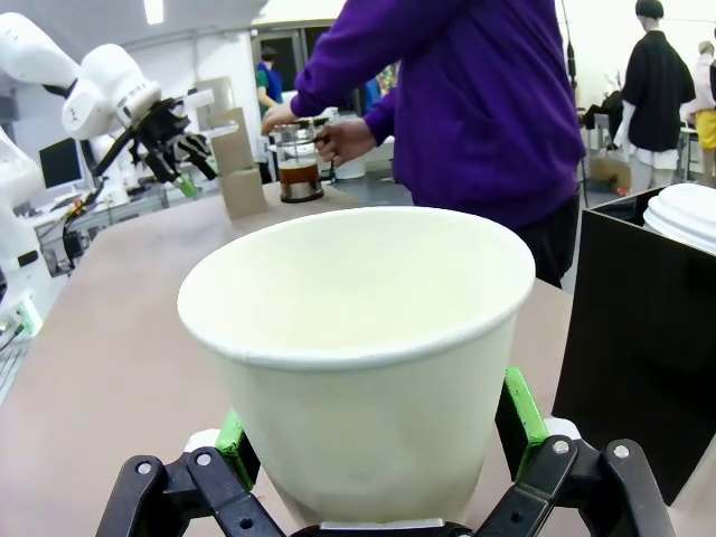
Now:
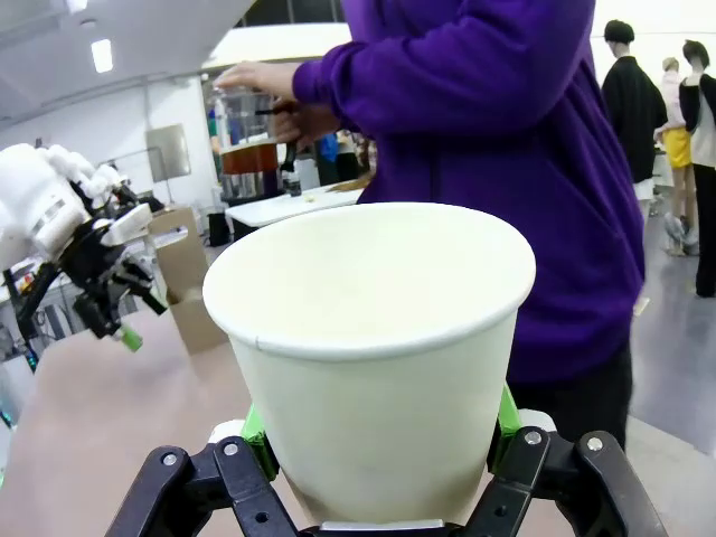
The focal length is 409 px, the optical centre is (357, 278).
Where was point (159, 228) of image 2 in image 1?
[215, 122]
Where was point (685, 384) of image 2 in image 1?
hidden
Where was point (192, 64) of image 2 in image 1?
[242, 20]
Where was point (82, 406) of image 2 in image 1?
[134, 253]
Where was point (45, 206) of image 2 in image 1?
[129, 88]
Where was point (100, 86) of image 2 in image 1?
[150, 38]
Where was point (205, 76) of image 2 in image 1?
[254, 32]
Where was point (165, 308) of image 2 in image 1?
[216, 174]
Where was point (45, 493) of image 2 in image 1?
[94, 299]
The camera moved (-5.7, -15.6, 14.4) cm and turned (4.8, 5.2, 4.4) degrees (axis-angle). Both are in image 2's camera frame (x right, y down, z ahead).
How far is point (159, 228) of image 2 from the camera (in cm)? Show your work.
Match in image 1: (215, 122)
Lens distortion: too large to triangulate
Estimated depth ≈ 65.4 cm
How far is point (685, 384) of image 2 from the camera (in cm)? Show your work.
Match in image 1: hidden, so can't triangulate
Estimated depth ≈ 142.4 cm
